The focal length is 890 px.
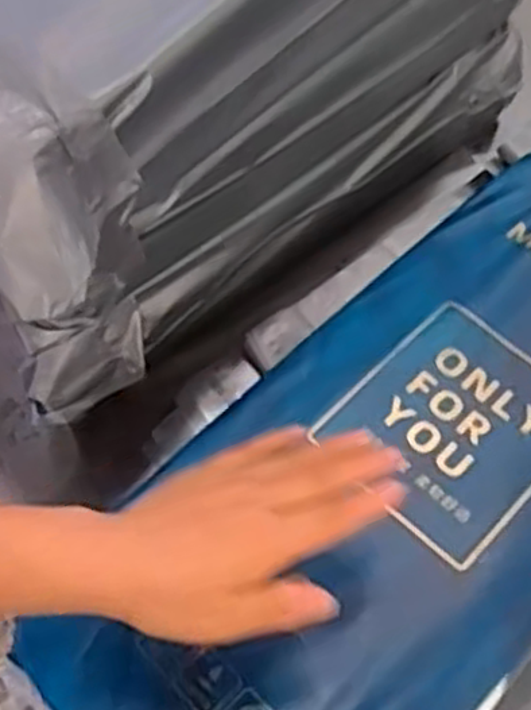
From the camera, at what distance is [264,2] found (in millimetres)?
523

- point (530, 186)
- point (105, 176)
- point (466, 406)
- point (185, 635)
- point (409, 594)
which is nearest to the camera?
point (185, 635)

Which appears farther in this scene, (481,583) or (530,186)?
(530,186)

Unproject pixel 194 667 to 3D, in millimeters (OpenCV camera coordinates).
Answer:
(-40, 170, 503)

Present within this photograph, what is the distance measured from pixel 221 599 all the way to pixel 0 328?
0.413 metres

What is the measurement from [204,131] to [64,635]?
12.22 inches

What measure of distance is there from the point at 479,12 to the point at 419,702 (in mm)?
563

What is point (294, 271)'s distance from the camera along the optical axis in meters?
0.806

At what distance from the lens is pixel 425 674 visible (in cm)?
50.5

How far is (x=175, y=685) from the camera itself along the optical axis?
1.637ft

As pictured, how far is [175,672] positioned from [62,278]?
8.82 inches

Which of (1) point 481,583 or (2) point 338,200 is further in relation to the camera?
(2) point 338,200

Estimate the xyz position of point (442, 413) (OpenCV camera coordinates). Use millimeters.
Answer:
(113, 37, 591)

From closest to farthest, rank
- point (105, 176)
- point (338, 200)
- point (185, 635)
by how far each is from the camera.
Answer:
point (185, 635), point (105, 176), point (338, 200)

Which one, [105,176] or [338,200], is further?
[338,200]

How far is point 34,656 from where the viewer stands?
0.506 meters

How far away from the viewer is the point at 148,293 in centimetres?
66.1

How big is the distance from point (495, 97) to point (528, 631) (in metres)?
0.538

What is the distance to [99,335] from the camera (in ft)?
2.128

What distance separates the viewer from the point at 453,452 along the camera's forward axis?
1.881 feet

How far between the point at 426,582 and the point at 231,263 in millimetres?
294

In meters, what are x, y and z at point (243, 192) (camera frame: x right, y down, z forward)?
(-0.017, -0.121, 0.659)

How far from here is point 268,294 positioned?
2.607ft
